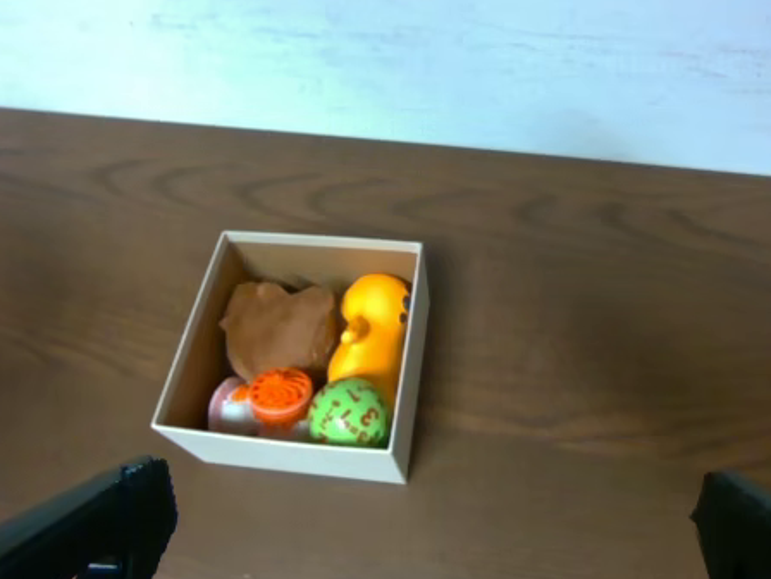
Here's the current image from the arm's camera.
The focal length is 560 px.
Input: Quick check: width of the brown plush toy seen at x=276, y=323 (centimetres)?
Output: Roughly 9.8 cm.
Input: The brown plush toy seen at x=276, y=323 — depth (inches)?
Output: Looks like 19.1 in.
